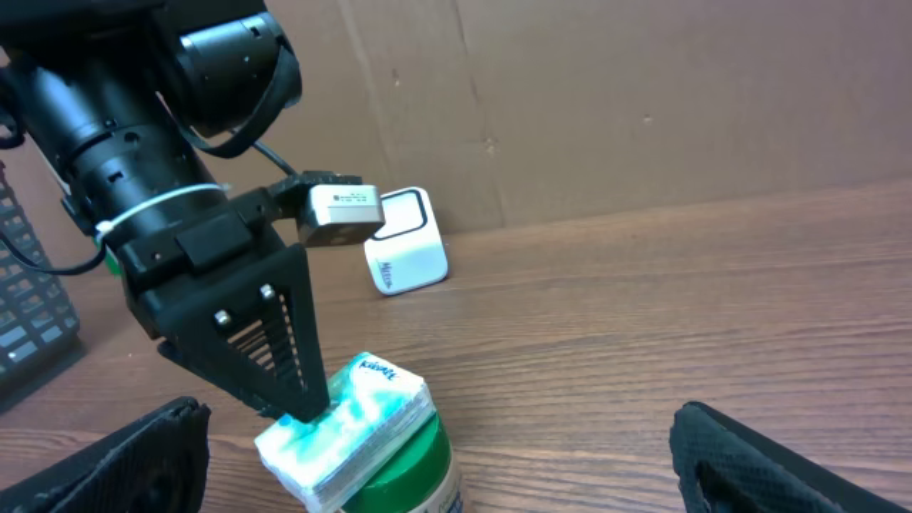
Input: Is the pale green packet right of the gripper or left of it?
Output: Left
Input: How far past the fingertips, in the pointing direction, is the pale green packet? Round it.
Output: Around 8 cm
Input: Up or down, and how much, to bring the fingers in line with the pale green packet in the wrist camera picture? Round it.
Output: Down: 9 cm
